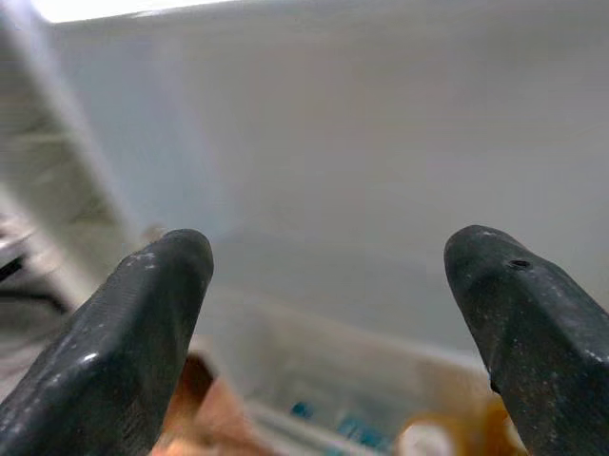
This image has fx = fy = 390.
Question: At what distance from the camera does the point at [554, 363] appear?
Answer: approx. 0.063 metres

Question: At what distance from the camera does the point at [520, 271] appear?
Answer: approx. 0.074 metres

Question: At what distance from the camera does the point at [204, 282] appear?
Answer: approx. 0.098 metres

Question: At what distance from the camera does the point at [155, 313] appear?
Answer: approx. 0.067 metres

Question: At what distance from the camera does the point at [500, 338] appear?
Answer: approx. 0.078 metres

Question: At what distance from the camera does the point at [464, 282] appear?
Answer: approx. 0.092 metres

